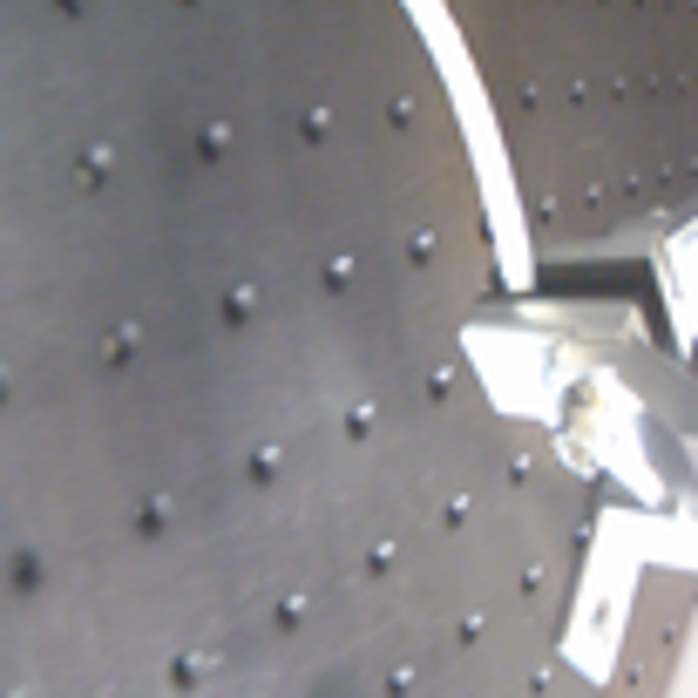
[request] From where this photo was taken, how far away is point (687, 193)?
[reply] Measured from the camera, point (687, 193) is 10.0 in away.
[request] From where this photo was taken, how far away is point (525, 457)?
[reply] Measured from the camera, point (525, 457) is 7.6 in away.
[request] From where this photo was taken, how far away is point (416, 125)?
[reply] Measured from the camera, point (416, 125) is 6.7 in away.
